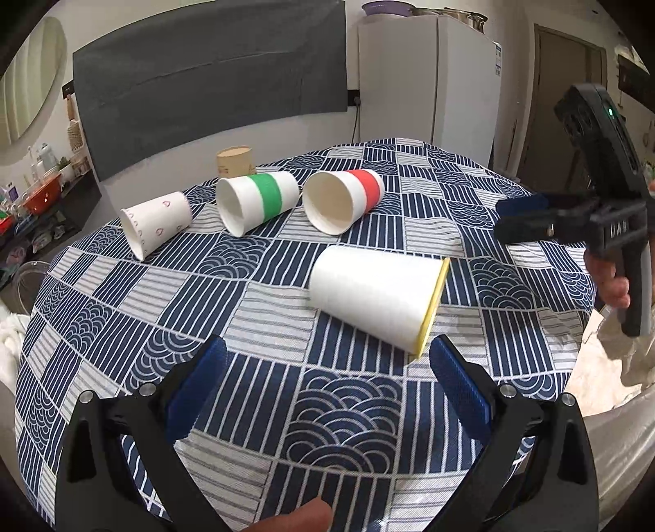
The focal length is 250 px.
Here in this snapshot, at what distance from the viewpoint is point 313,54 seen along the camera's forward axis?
784mm

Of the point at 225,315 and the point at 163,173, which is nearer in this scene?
the point at 225,315

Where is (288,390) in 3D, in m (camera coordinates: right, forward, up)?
(-0.026, 0.160, -0.087)

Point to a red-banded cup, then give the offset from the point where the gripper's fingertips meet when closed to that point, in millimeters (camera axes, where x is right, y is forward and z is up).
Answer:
[342,201], offset (18, 140, 107)

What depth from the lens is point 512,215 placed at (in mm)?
193

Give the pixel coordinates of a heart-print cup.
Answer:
(156, 223)

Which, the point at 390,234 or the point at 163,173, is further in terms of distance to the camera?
the point at 163,173

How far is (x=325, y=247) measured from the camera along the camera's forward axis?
10.86 inches

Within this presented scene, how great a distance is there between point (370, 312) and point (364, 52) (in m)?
1.220

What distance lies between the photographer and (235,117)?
2.686 feet

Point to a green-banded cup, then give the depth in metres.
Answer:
(256, 203), 0.268 metres

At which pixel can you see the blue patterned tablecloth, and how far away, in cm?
(348,409), 14.9 cm

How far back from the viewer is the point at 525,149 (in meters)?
1.794

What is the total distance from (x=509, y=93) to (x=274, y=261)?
97.14 inches

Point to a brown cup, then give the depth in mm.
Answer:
[236,162], 292 mm

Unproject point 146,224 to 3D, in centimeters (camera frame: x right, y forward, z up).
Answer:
(-21.4, 24.1, 5.0)

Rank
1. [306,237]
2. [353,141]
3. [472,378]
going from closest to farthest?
[472,378]
[306,237]
[353,141]

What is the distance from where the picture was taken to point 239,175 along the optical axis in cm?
30.2

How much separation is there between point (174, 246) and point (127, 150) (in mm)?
782

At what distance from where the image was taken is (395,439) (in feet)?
0.430

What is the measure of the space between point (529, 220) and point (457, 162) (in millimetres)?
491

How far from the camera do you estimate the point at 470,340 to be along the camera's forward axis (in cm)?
18.2
